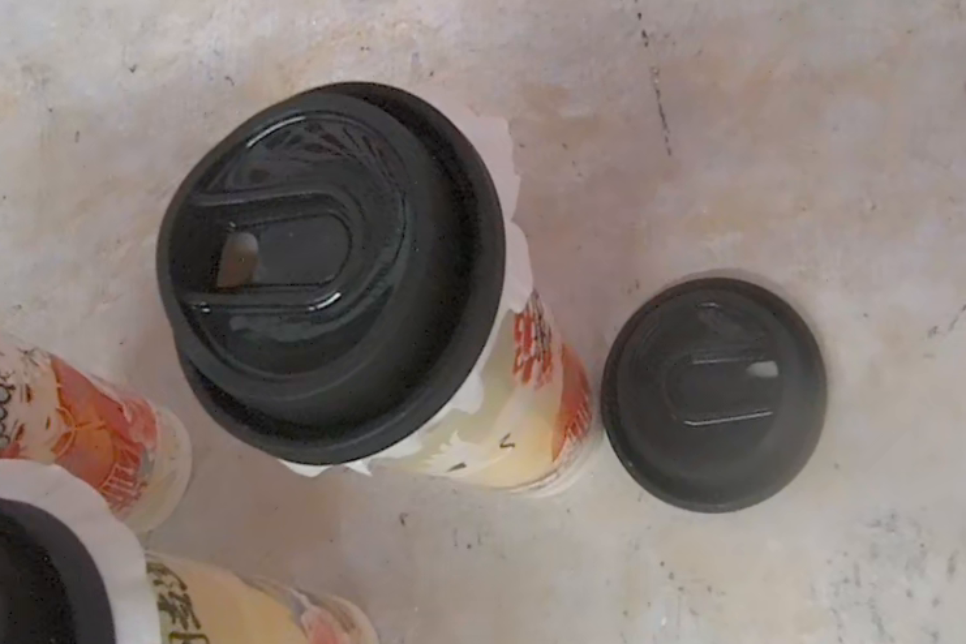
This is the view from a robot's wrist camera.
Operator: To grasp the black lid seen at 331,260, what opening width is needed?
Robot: 0.08 meters
